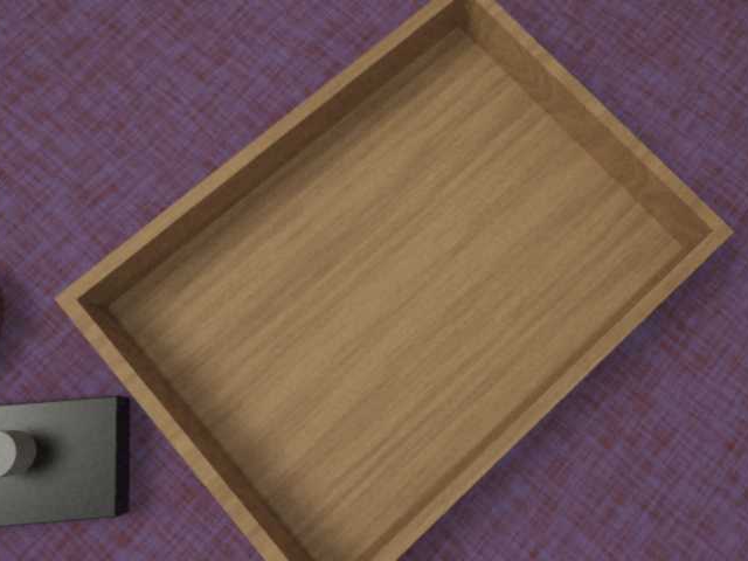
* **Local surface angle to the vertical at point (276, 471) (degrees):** 90
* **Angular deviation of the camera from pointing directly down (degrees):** 12
